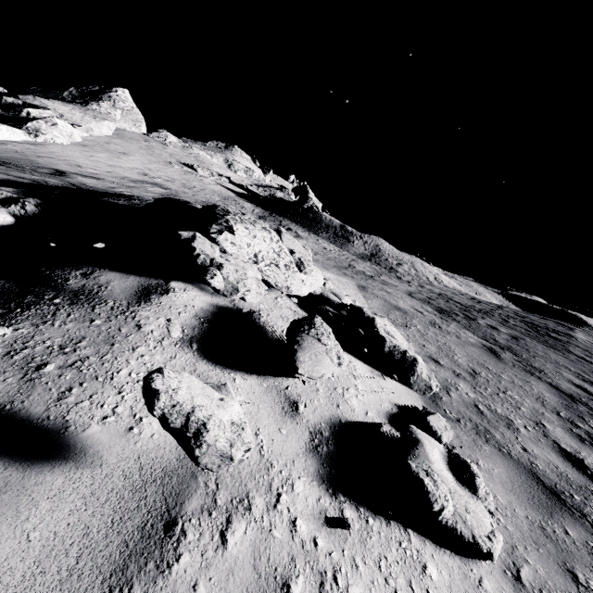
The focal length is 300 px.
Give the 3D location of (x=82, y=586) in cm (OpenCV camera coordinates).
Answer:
(-93, 126, 129)

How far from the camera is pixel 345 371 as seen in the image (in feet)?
12.2

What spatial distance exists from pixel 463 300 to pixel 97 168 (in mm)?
26163

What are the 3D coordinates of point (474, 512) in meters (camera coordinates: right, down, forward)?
(1.44, 1.75, 2.40)

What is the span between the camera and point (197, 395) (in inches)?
66.3

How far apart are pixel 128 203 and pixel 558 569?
348 inches

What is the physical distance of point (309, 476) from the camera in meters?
2.22

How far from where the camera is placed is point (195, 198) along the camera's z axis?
1001 inches

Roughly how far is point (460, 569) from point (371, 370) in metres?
2.28

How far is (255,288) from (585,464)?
493 centimetres

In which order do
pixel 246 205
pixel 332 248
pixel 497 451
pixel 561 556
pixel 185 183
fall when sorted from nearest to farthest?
pixel 561 556, pixel 497 451, pixel 332 248, pixel 185 183, pixel 246 205

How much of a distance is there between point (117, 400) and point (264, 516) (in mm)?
1261

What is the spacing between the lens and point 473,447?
359cm

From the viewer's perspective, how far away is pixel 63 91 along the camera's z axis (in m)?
42.1

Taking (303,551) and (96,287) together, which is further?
(96,287)

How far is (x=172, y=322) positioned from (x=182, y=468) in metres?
0.94

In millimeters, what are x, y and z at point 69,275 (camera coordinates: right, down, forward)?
(-2501, -230, 3273)

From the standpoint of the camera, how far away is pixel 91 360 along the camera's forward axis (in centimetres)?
232

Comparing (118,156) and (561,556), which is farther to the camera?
(118,156)

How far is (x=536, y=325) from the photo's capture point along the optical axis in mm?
14164

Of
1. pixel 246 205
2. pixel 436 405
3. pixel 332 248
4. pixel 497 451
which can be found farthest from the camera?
pixel 246 205

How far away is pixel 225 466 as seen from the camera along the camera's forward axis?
1681 mm

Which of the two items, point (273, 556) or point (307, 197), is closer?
point (273, 556)
